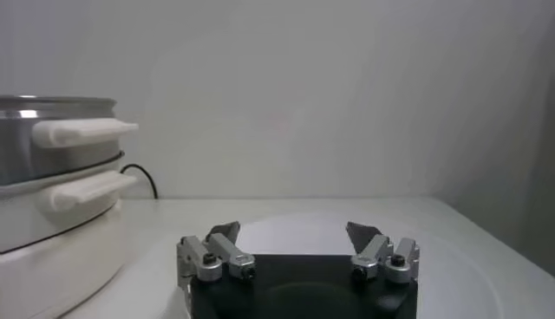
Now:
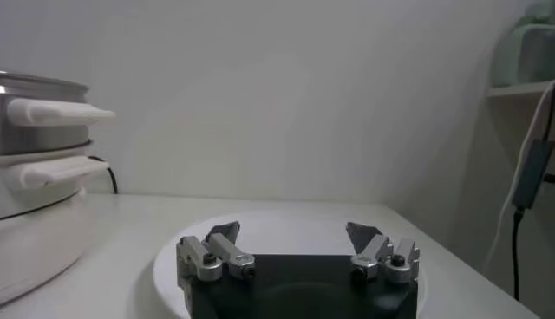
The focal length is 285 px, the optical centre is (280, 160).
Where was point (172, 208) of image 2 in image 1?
[209, 212]
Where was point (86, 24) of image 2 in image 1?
[116, 34]
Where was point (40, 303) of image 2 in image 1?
out of view
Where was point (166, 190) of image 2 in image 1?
[203, 193]
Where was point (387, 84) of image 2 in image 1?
[433, 64]
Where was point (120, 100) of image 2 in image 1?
[153, 107]
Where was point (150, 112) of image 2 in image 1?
[182, 116]
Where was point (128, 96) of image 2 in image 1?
[160, 102]
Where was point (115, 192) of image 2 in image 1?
[155, 197]
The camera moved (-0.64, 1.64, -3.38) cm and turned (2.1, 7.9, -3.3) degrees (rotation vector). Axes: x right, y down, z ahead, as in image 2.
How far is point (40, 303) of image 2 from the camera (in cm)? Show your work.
In image 1: out of view, so can't triangulate
Depth ~ 28.5 cm
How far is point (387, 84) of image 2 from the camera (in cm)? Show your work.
In image 1: (433, 64)
Lens distortion: small
With the camera's turn undone = (433, 64) rotated by (-2.1, -7.9, 3.3) degrees = (389, 88)
Shift in y = 88 - 84 = 4 px, too small to triangulate
Depth ~ 64.6 cm
